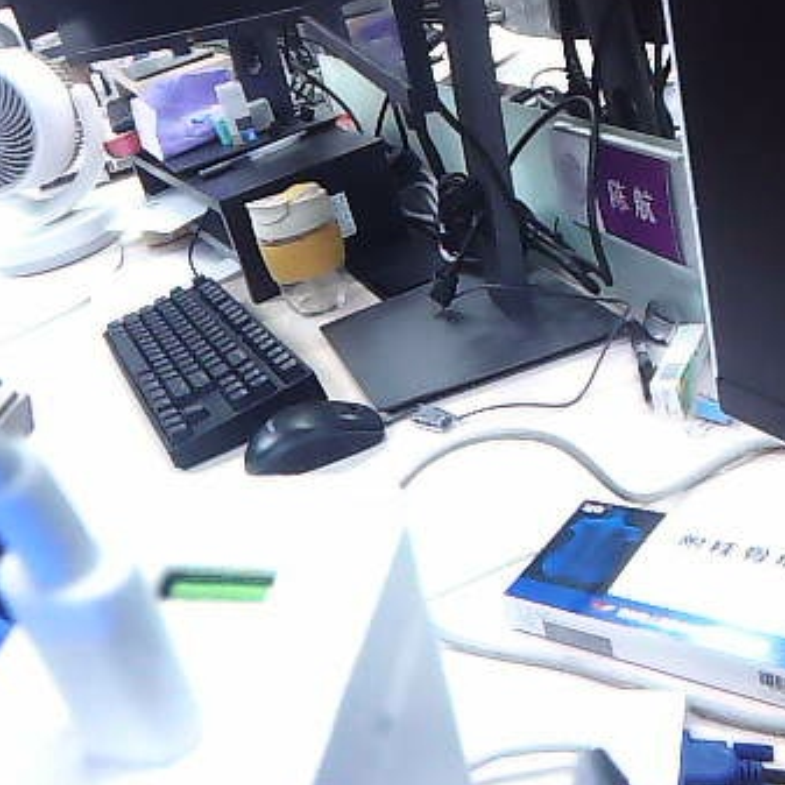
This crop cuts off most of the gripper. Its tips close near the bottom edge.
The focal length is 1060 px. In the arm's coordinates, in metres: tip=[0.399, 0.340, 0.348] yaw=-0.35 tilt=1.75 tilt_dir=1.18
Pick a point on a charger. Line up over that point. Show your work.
Charger: at (234, 776)
Spot straight below the gripper: (266, 767)
Gap right in the image ≈ 0.002 m
Gap up in the image ≈ -0.014 m
Image right, in the arm's axes = (cos(yaw), sin(yaw)) = (cos(-0.35), sin(-0.35)) = (0.939, -0.343)
Image up, in the arm's axes = (-sin(yaw), cos(yaw)) = (0.343, 0.939)
Move = gap right × image right + gap up × image up = 0.002 × (0.939, -0.343) + (-0.014) × (0.343, 0.939) = (-0.003, -0.014) m
New position = tip + move = (0.399, 0.340) + (-0.003, -0.014) = (0.396, 0.326) m
Distance to move = √((-0.003)² + (-0.014)²) = 0.014 m
Already lined up (within 0.02 m)? 0.014 < 0.02, so yes
